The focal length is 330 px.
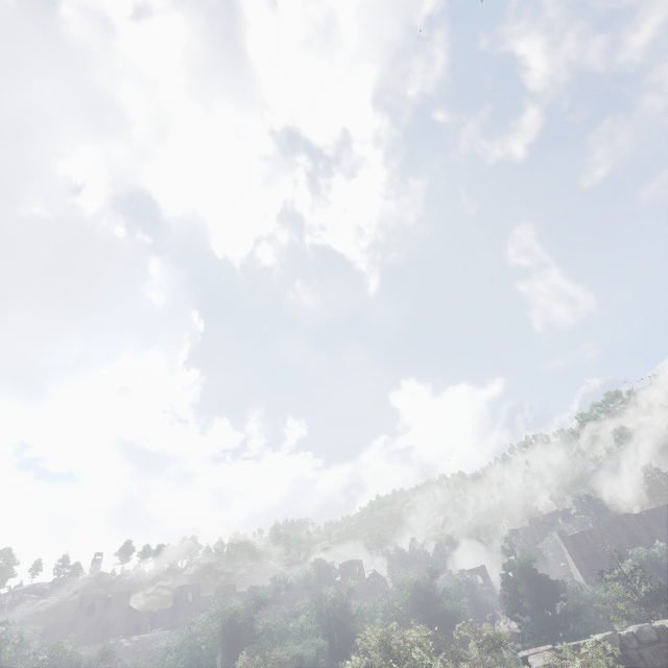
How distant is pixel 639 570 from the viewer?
57.3 feet

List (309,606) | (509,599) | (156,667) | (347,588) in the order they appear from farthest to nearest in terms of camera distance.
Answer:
(347,588) > (309,606) > (156,667) > (509,599)

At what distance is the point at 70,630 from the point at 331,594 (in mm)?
84589

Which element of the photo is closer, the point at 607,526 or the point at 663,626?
the point at 663,626

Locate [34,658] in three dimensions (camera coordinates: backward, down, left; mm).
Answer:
(-23219, 22529, 20788)

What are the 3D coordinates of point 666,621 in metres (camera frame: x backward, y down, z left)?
(-11.34, 9.76, -11.28)

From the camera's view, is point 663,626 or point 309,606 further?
point 309,606

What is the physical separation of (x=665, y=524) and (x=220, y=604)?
224 feet

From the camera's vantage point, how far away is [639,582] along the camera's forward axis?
1830 cm

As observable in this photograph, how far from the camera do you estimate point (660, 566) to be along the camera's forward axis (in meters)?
39.6

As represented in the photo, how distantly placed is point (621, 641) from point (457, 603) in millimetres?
33202

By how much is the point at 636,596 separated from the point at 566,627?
970 cm

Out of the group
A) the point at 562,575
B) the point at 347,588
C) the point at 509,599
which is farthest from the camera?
the point at 562,575

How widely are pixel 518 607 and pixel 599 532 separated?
36097 millimetres

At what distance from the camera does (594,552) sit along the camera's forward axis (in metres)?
48.7

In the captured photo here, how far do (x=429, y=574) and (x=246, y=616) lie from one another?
21700 millimetres

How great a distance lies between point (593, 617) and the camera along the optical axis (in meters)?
30.9

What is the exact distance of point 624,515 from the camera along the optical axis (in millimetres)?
49188

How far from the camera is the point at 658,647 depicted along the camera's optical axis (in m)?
11.2

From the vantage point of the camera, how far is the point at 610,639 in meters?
11.6

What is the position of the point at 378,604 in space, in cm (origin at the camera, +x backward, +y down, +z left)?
(-3928, 3185, -522)

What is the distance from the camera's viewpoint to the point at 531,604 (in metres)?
23.4
